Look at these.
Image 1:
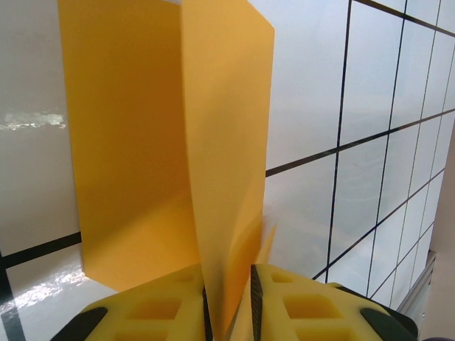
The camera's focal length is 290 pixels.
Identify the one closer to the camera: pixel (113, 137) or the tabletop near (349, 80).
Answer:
Pixel (113, 137) is nearer.
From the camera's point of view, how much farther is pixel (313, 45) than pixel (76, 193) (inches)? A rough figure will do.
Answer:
Pixel (313, 45) is farther by 3 inches.
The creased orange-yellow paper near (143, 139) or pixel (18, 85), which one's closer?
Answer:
Should be pixel (18, 85).
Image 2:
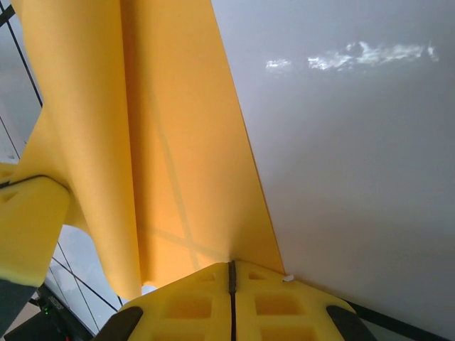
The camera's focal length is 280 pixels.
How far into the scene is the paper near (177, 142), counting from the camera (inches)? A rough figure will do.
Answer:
About 3 inches from the camera.
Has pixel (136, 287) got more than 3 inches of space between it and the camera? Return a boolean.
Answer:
true
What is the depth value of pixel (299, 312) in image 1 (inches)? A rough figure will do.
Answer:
It's 3 inches away.
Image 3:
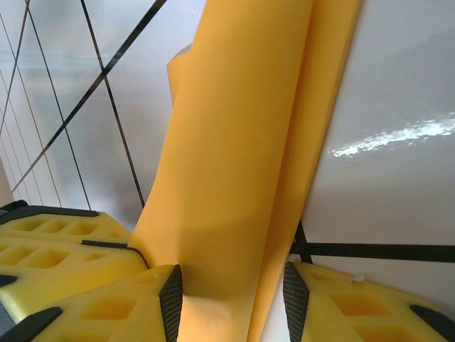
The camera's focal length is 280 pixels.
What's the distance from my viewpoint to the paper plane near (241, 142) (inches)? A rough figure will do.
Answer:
About 3 inches from the camera.
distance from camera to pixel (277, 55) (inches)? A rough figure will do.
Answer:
About 3 inches.
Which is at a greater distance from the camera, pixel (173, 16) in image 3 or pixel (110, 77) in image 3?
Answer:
Pixel (110, 77) in image 3 sits farther back.
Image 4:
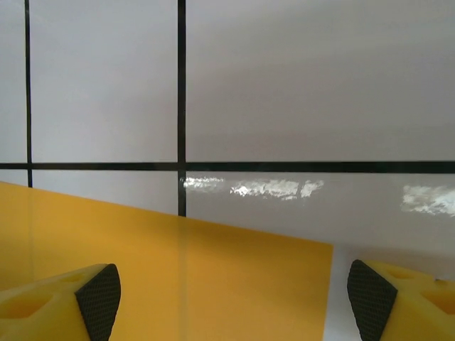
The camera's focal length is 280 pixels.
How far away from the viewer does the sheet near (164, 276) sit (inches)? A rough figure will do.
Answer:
5 inches.
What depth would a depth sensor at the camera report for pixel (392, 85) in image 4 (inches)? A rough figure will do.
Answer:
Around 3 inches.
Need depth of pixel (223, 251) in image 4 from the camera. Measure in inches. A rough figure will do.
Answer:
Approximately 4 inches.
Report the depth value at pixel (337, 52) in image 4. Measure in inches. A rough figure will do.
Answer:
I'd estimate 4 inches.
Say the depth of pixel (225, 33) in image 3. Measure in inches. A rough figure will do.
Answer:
Roughly 3 inches from the viewpoint.
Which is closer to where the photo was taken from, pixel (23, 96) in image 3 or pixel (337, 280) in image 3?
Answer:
Should be pixel (337, 280) in image 3.
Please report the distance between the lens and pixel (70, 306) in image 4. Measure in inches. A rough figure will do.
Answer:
Approximately 3 inches.
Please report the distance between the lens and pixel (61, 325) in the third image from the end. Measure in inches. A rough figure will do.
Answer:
Roughly 15 inches from the viewpoint.
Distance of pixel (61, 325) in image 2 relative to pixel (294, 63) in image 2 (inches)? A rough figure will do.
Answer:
The distance is about 18 inches.
